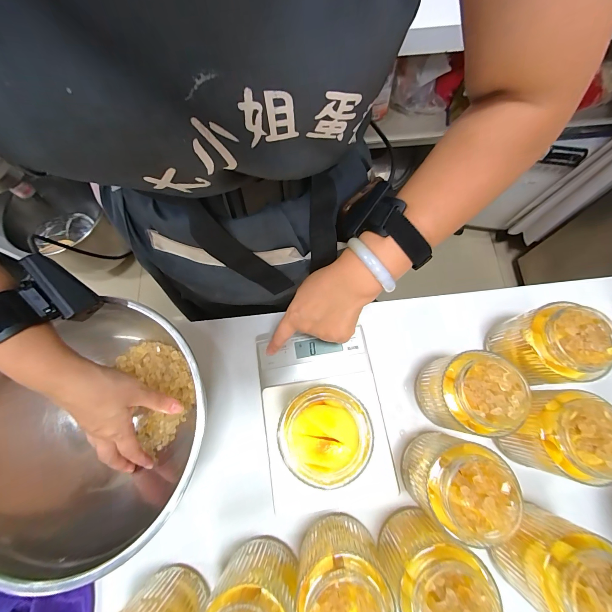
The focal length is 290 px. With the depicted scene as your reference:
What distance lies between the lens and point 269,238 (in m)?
0.305

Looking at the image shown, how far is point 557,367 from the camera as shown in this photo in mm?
308

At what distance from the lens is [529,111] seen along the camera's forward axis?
0.211 metres

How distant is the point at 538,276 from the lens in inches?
47.03

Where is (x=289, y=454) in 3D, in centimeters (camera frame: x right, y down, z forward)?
(-1.4, 13.1, 26.0)

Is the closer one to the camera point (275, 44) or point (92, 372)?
point (275, 44)

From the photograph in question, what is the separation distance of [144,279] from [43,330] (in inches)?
48.52

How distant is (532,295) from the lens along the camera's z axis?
409 mm

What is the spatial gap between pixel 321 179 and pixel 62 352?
0.294 meters

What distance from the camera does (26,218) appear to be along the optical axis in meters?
1.038

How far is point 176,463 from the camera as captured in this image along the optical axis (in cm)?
36.9

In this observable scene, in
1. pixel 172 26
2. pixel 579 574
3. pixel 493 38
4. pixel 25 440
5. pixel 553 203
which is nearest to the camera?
pixel 172 26

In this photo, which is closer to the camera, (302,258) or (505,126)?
(505,126)

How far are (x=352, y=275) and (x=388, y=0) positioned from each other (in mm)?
185

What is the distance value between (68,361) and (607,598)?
0.497 m

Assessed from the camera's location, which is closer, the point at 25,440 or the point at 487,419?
the point at 487,419

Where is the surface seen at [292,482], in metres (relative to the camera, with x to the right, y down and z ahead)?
(-0.016, 0.206, 0.344)

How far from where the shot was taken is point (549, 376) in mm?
318

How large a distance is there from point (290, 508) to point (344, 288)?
27.0 cm

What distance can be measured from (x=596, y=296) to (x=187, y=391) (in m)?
0.571

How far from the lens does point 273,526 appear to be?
348 millimetres

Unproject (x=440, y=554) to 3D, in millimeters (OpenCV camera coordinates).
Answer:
(125, 230, 273)

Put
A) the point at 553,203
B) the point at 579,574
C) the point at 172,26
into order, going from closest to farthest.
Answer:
the point at 172,26, the point at 579,574, the point at 553,203
